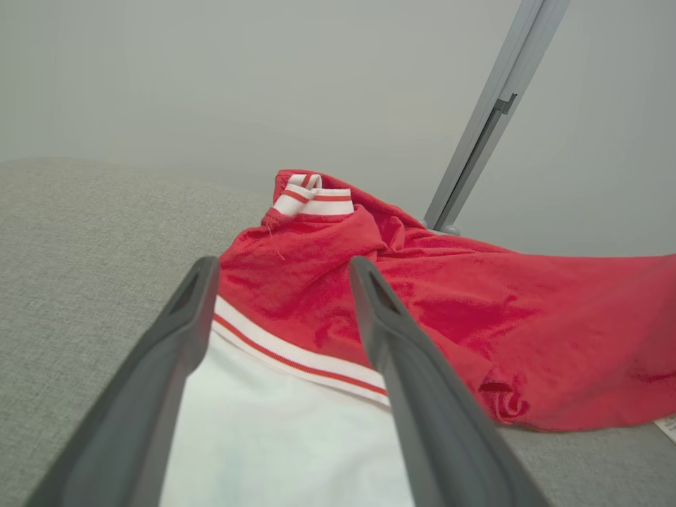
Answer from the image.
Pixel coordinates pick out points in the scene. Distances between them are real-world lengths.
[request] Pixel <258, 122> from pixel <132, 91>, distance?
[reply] Around 24.6 cm
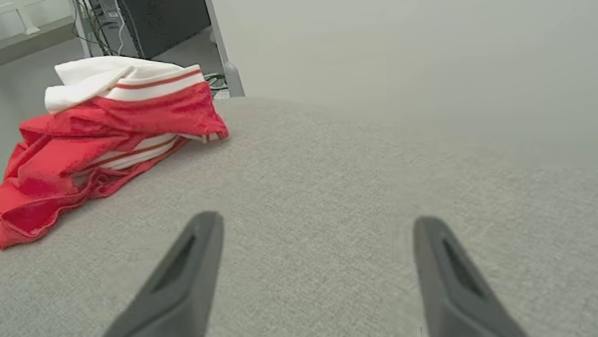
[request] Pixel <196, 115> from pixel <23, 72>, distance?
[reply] Around 266.7 cm
